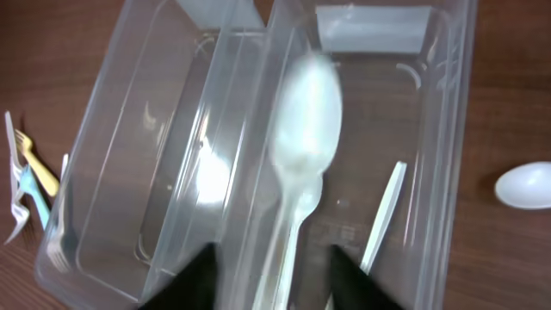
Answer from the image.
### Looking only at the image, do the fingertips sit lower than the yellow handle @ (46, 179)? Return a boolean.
True.

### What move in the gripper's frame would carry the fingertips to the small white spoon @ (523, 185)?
You'd move 193 millimeters to the right, 40 millimeters down and 114 millimeters forward.

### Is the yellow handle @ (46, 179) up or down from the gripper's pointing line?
To aim directly at the yellow handle @ (46, 179), the end effector must shift, in its own frame, down.

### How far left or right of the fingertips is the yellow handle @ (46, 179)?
From here, 325 millimeters to the left.

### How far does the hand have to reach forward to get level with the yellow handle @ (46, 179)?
The yellow handle @ (46, 179): 270 millimeters.

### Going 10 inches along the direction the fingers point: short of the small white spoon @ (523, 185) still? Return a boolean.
False

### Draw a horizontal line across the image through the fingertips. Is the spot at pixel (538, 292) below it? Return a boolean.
True.

